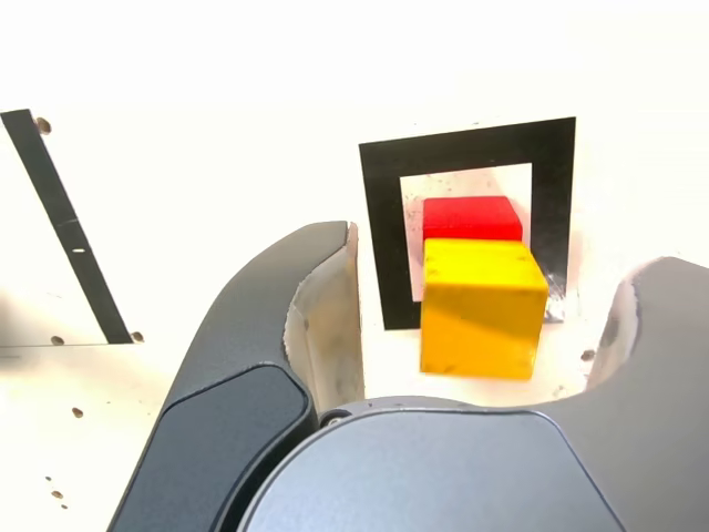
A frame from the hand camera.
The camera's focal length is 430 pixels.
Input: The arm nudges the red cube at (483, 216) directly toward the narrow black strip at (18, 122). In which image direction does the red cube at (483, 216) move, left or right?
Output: left
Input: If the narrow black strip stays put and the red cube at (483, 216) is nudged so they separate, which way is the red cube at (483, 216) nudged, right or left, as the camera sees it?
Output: right
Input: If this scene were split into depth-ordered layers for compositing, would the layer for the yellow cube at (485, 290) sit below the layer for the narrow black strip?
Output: no
